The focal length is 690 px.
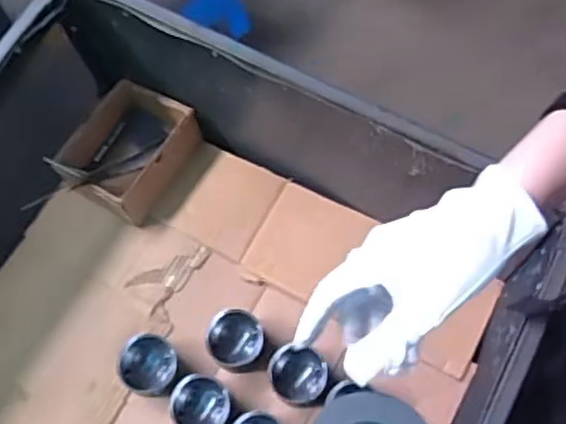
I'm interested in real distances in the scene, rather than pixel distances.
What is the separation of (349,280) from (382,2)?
1.33 m

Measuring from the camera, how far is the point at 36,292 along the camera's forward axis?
3.661 feet

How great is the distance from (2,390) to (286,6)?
42.83 inches

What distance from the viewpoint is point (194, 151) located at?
115.1 cm

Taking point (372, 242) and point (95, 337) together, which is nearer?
point (372, 242)

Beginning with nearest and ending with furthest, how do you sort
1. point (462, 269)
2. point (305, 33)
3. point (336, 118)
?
point (462, 269) < point (336, 118) < point (305, 33)

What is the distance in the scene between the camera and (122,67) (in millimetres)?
1114

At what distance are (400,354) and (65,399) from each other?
0.79 meters

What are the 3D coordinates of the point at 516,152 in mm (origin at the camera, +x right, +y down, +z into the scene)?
(144, -37, 427)

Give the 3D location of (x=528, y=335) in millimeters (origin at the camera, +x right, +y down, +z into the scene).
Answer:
(258, 130, 728)

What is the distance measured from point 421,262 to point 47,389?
0.82 meters

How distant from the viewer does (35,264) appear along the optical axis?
1128 mm

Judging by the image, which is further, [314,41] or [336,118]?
[314,41]

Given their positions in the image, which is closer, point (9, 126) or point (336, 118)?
point (336, 118)

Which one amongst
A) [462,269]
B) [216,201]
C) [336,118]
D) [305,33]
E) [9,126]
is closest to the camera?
[462,269]

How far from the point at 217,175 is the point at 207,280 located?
0.584 ft

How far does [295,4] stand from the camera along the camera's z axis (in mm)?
1681

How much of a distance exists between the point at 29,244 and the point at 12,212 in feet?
0.21

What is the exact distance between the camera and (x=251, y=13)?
1.70 meters

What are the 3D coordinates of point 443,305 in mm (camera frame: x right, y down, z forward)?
(94, 55, 405)

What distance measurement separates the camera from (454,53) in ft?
5.31

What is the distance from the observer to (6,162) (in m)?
1.05

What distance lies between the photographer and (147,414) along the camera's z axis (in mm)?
1042
